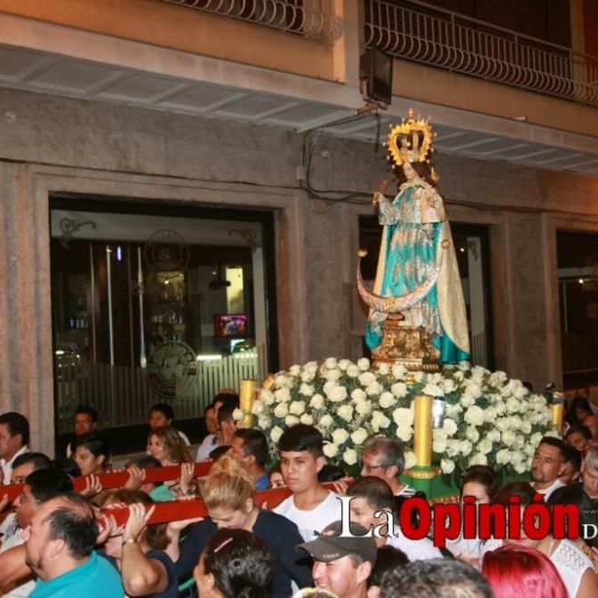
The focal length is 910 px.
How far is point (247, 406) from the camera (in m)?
6.820
